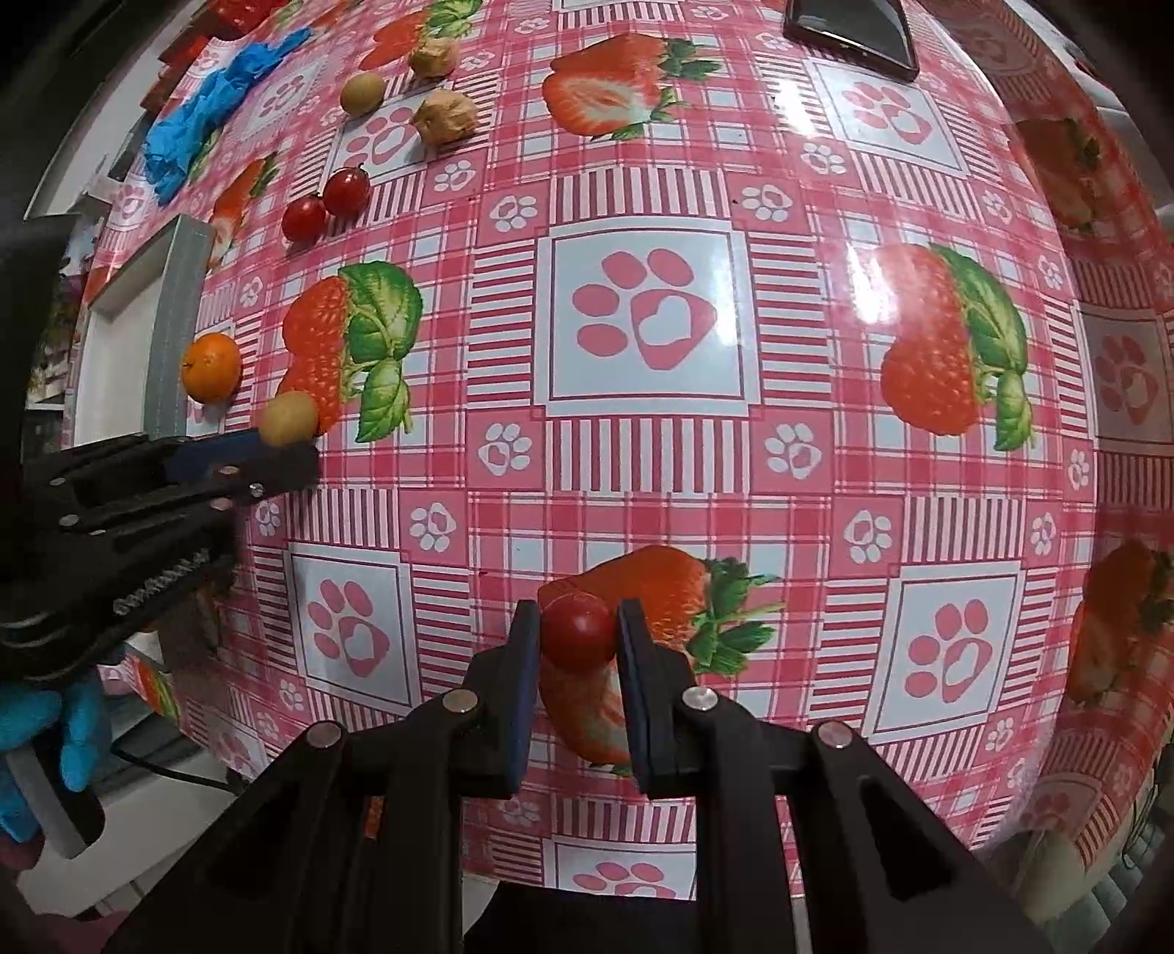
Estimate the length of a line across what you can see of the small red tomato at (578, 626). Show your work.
Real size ≈ 2.2 cm
Edges: (578, 591), (578, 673)
Size in pixels = 673 - 591 = 82 px
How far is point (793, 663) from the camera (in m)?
0.156
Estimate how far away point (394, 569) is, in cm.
18.7
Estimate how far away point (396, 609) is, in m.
0.189
